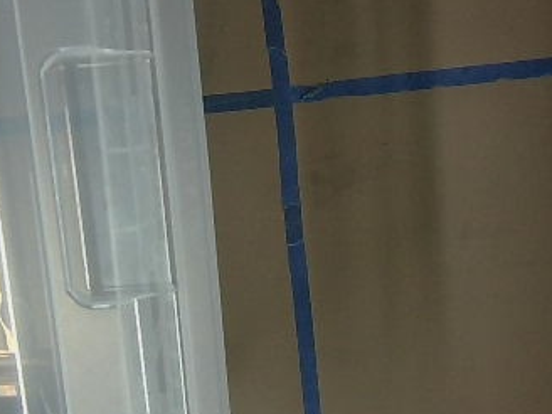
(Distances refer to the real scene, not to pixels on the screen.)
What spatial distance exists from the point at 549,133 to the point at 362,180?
0.107m

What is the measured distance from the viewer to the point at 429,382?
46.0 centimetres

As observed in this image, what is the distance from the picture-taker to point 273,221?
1.457 feet

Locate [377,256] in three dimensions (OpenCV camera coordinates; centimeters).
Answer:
(5.8, 2.9, 44.8)

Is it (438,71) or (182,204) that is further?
(438,71)

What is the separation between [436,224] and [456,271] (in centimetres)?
3.0

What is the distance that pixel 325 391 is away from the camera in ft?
1.509

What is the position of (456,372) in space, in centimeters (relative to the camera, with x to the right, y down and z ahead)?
(10.7, 9.8, 45.9)

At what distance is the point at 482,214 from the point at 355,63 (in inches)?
4.39

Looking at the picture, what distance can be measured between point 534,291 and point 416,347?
7.5 cm

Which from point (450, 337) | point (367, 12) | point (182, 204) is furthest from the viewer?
point (450, 337)

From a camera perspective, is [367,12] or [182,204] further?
[367,12]

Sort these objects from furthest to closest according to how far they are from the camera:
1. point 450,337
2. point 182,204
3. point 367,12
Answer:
point 450,337 → point 367,12 → point 182,204

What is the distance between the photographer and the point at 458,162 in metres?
0.439

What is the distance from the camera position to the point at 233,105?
1.424ft

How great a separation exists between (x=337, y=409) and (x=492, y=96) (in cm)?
20.1

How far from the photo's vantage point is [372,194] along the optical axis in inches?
17.41

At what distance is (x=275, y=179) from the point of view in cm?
44.0

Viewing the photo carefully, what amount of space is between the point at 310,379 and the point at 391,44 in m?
0.197

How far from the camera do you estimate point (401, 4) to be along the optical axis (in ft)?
1.398

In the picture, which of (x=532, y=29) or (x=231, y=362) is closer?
(x=532, y=29)

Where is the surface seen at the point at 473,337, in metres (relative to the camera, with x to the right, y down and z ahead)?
(0.116, 0.076, 0.455)

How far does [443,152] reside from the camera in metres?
0.439
